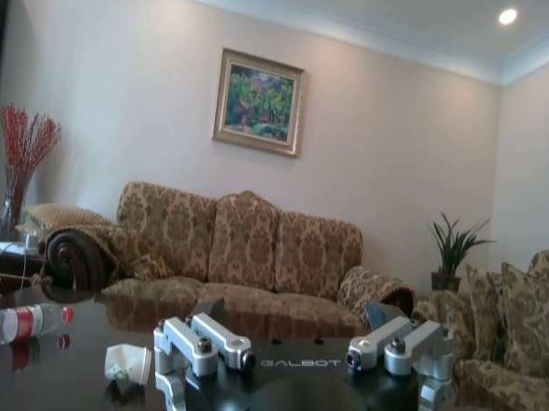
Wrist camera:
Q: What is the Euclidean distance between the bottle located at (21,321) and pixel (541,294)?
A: Approximately 2.20m.
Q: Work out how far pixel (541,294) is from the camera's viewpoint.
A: Approximately 1.49m.
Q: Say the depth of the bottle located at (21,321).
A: Approximately 0.76m.
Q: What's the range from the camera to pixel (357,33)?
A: Approximately 2.90m.
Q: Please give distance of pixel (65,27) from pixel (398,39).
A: Approximately 3.14m.
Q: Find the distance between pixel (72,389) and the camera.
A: Approximately 0.62m.
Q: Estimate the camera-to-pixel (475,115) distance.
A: Approximately 3.08m.
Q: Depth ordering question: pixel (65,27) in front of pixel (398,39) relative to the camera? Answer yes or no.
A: Yes.
